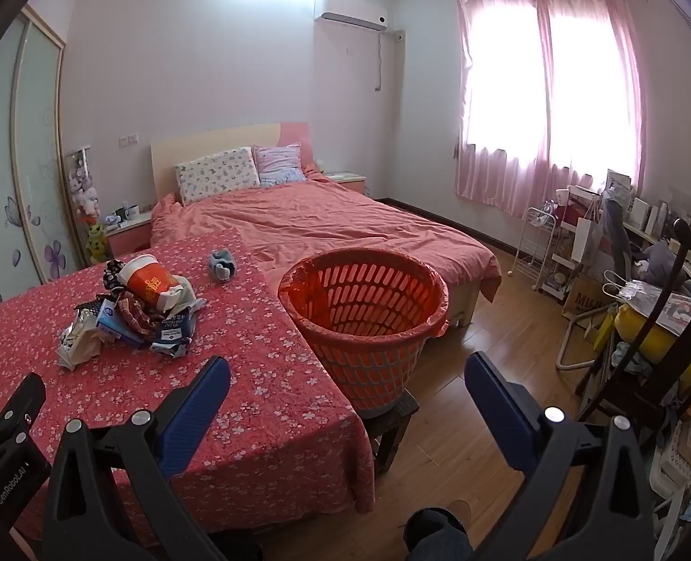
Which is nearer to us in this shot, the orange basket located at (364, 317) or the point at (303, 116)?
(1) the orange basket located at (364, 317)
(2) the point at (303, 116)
1
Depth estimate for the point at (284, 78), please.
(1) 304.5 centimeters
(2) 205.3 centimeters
2
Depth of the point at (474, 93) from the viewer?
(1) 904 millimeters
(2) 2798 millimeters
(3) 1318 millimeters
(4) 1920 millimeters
4
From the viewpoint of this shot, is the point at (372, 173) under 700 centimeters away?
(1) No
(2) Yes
2
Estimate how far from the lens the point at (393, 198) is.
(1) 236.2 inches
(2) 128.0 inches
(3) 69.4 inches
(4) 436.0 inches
2
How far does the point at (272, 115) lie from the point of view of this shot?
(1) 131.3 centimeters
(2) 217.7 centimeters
2
